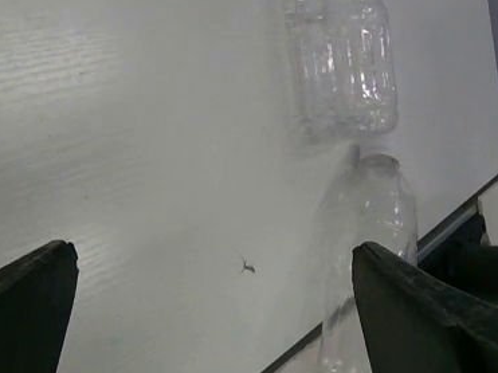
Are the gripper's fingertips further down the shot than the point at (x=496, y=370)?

no

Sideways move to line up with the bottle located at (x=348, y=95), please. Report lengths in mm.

85 right

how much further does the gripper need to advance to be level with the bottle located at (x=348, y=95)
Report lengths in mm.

197

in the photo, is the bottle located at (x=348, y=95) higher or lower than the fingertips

higher

